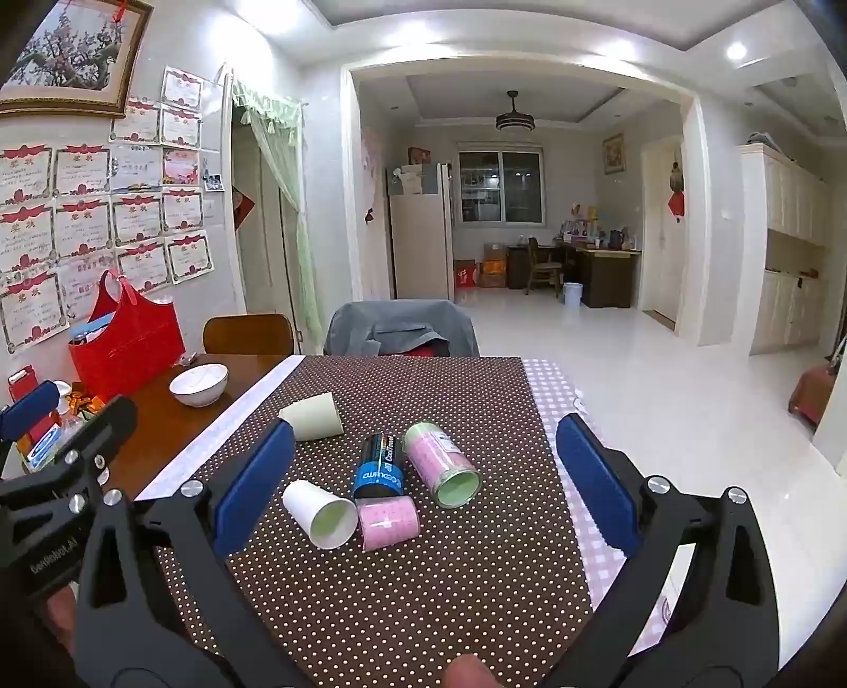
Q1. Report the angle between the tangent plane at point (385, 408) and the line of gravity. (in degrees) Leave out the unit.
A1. 90

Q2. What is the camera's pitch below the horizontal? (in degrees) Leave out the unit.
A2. 22

